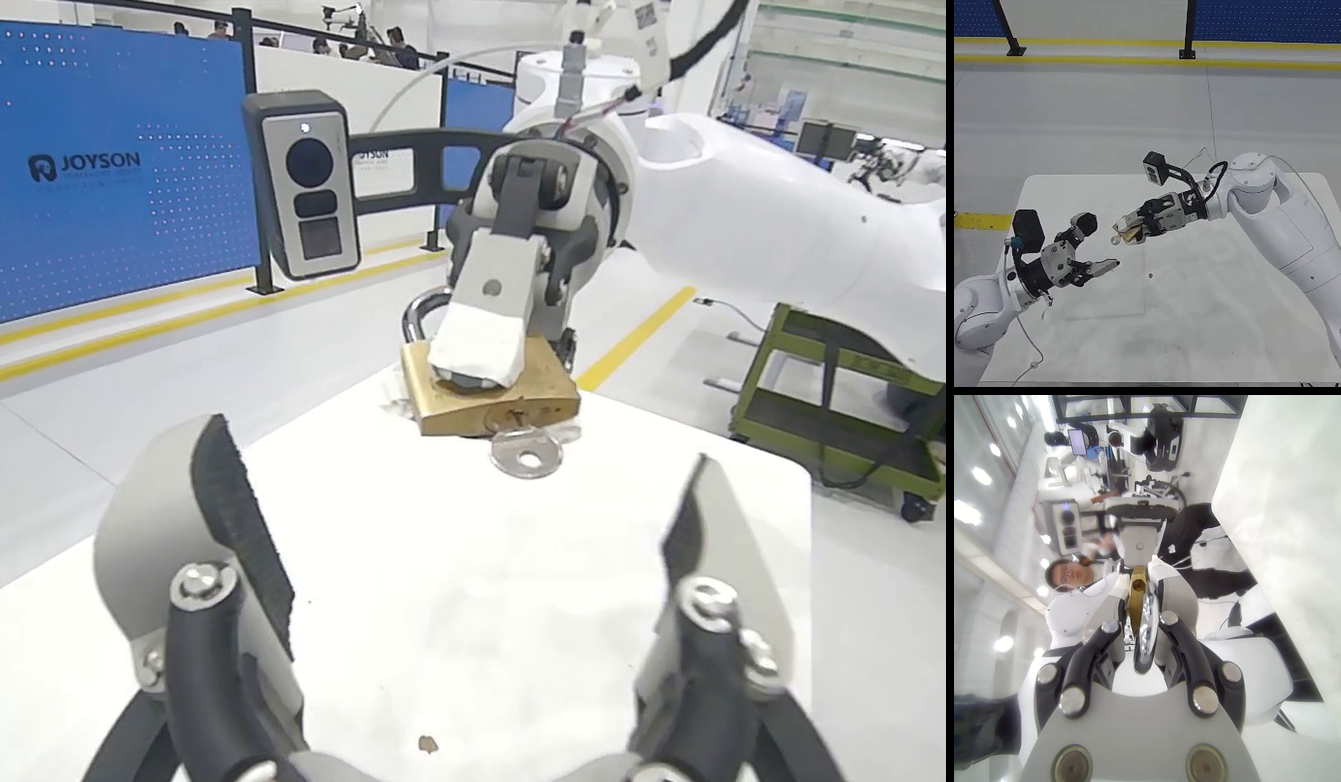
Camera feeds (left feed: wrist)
camera proximity the surface at (34, 346) vs the surface at (817, 572)	the surface at (817, 572)
viewer distance to the surface at (41, 530)	4 ft
point-to-point distance the surface at (122, 41)–the keyhole at (509, 416)	8 ft
measured distance the surface at (41, 530) to the surface at (439, 40)	20 ft
